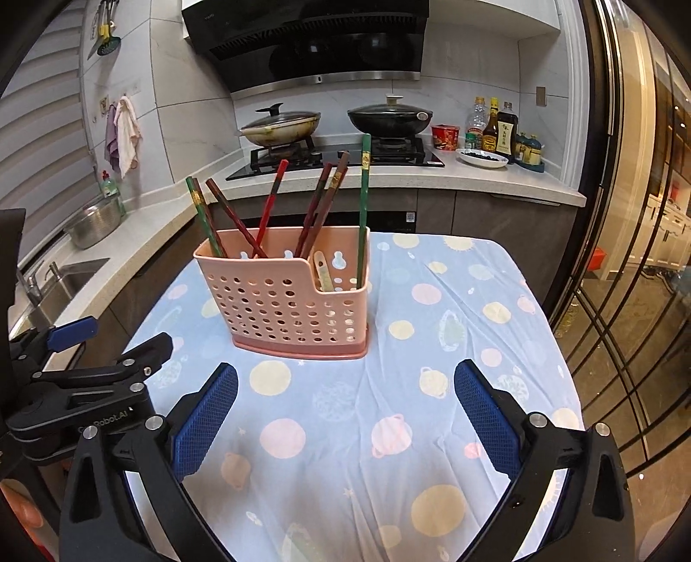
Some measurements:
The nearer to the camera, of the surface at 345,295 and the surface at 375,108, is the surface at 345,295.
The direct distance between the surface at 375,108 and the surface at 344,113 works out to 354 mm.
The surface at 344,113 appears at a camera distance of 1073 mm.
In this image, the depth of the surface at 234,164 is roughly 1082 mm.
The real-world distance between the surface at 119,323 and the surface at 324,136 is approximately 1157 mm.
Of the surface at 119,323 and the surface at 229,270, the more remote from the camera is the surface at 119,323.
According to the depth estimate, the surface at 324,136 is 1147 mm from the camera.
